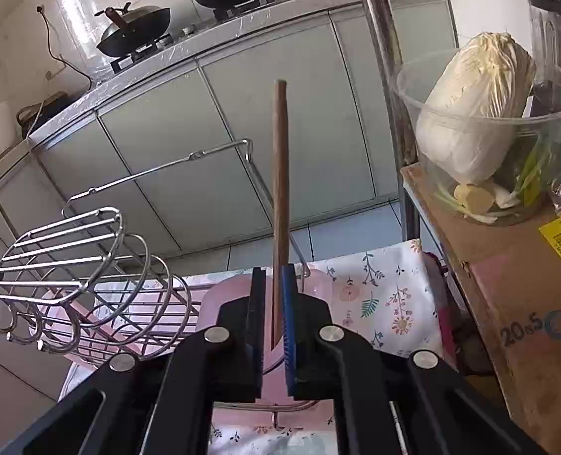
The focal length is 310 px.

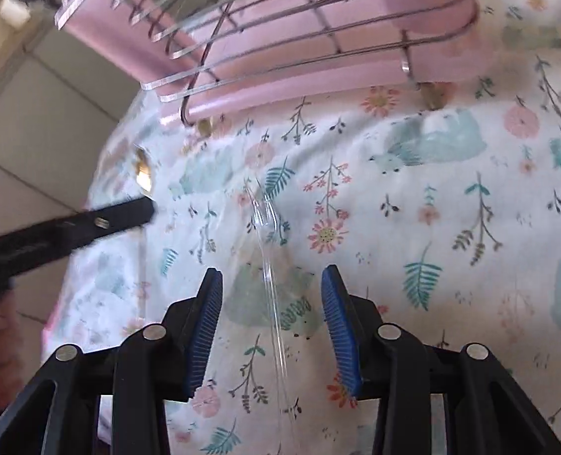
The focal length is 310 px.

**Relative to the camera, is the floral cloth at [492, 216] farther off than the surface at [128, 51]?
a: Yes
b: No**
b

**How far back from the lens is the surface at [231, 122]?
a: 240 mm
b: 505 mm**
a

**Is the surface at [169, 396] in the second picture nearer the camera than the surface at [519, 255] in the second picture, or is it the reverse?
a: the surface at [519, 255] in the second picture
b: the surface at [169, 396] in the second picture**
b

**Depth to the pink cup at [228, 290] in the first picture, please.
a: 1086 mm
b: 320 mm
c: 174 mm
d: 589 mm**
c

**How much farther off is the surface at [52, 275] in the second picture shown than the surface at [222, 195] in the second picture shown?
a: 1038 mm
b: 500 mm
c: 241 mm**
b

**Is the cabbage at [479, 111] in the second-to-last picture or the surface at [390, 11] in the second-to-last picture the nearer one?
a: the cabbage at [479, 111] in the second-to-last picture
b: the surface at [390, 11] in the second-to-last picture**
a

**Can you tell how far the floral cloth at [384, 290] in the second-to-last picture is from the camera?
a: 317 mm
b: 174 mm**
a

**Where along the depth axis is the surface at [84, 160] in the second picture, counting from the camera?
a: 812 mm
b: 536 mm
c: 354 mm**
a

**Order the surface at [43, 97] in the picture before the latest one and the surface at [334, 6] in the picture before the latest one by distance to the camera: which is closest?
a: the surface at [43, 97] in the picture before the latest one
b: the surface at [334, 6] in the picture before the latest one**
b

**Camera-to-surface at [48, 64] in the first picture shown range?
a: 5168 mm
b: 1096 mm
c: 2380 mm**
b

